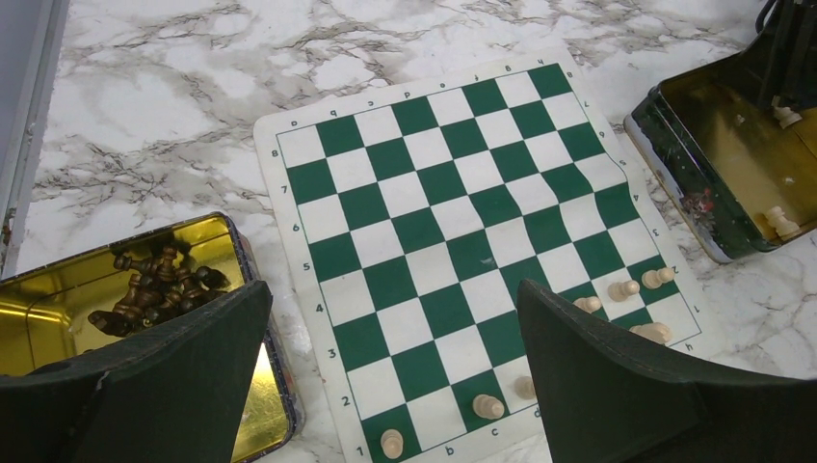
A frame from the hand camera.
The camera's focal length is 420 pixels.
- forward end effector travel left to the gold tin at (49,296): 8.4 cm
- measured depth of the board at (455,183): 38.2 cm
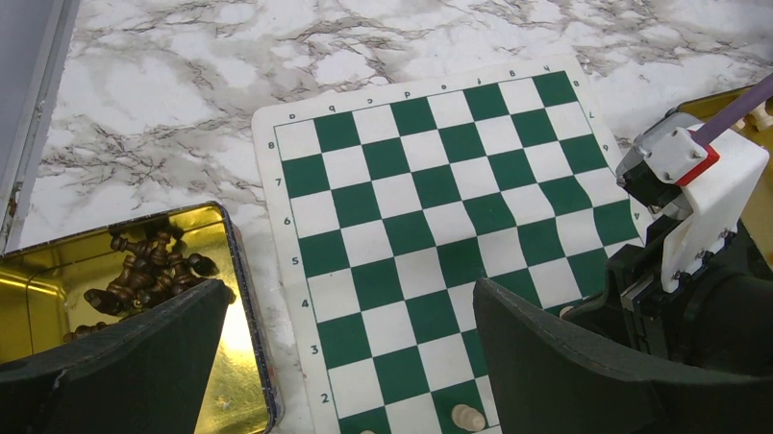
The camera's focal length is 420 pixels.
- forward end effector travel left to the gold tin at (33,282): 9.6 cm
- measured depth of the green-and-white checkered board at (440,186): 37.4 cm
